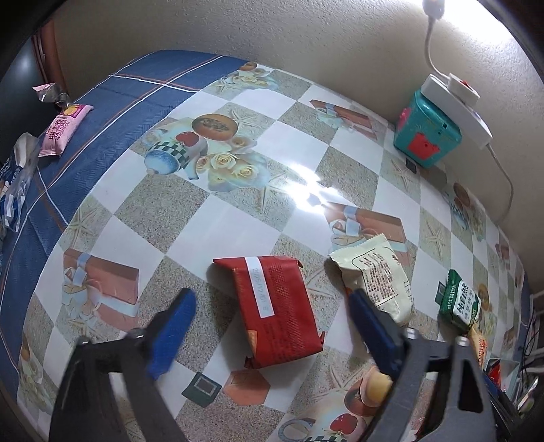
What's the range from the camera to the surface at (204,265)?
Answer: 14.2cm
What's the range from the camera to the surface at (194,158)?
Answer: 17.6cm
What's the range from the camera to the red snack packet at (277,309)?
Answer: 11.3cm
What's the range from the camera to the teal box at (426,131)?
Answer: 18.7cm
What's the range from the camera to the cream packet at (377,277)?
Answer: 14.1cm
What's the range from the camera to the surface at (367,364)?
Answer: 13.1cm
